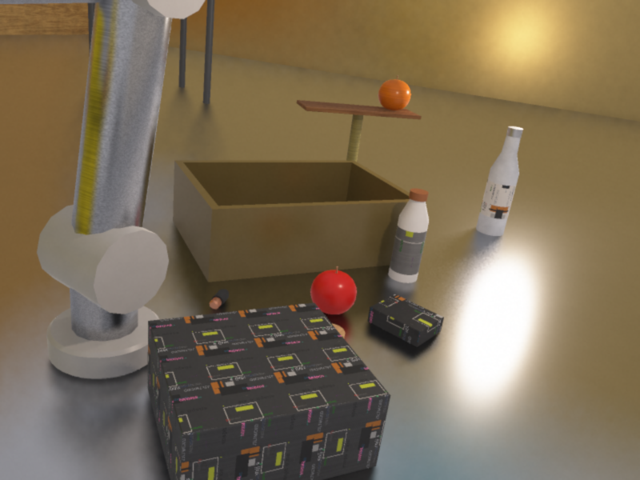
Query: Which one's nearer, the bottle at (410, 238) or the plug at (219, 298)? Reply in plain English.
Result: The plug is in front.
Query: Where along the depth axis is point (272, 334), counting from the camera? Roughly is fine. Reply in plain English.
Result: Approximately 60 centimetres.
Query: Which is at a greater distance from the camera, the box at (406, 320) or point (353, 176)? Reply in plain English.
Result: That would be point (353, 176).
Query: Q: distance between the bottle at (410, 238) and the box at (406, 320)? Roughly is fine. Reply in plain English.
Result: Straight line: 18 centimetres.
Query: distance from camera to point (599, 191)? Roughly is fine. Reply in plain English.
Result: Roughly 172 centimetres.
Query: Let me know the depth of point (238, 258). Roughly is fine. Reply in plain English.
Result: It's about 88 centimetres away.
